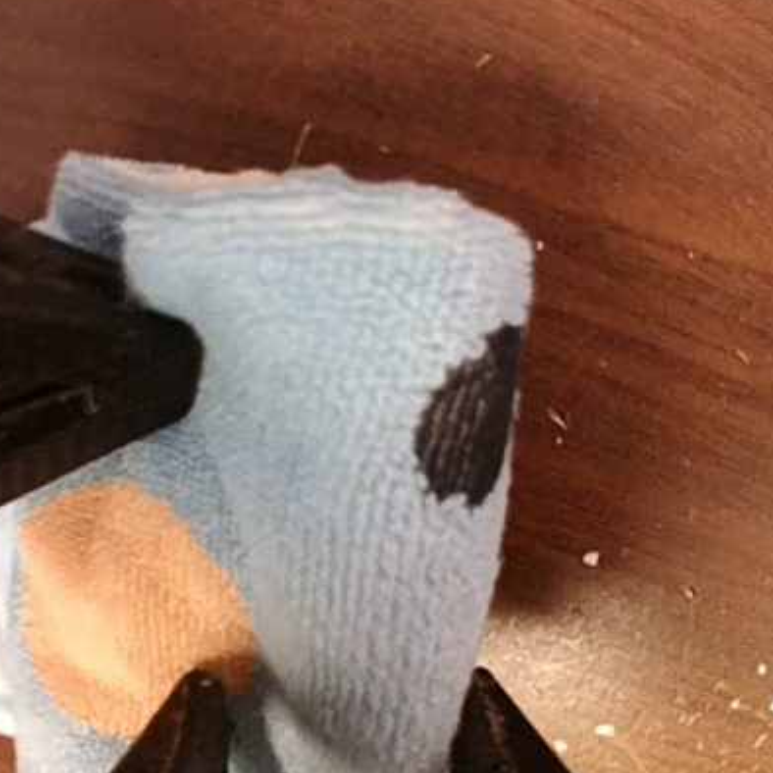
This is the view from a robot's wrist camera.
1. Is the towel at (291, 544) less than 0.08 m away from the gripper tips or not? Write 1 for yes and 0 for no.
1
